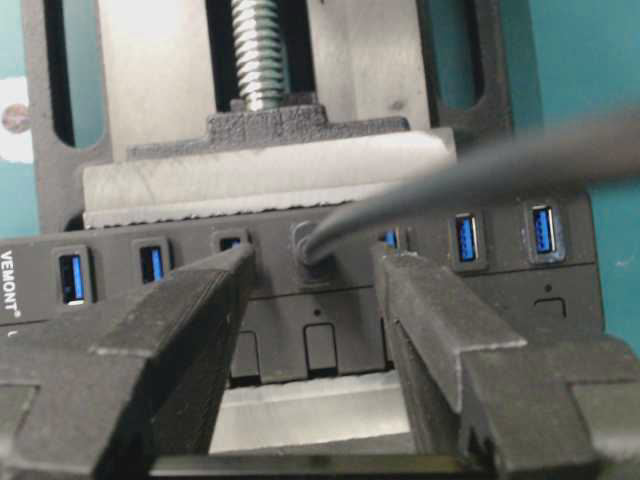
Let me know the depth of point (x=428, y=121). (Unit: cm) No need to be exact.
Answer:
Roughly 20 cm from the viewpoint.
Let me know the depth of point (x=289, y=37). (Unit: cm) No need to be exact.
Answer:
Roughly 22 cm from the viewpoint.
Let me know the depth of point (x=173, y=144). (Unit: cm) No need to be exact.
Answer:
Roughly 18 cm from the viewpoint.
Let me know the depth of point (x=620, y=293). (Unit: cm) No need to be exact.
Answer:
Roughly 23 cm from the viewpoint.
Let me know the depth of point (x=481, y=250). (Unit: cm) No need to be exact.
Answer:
Roughly 17 cm from the viewpoint.
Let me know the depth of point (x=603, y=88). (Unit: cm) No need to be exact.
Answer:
Roughly 23 cm from the viewpoint.
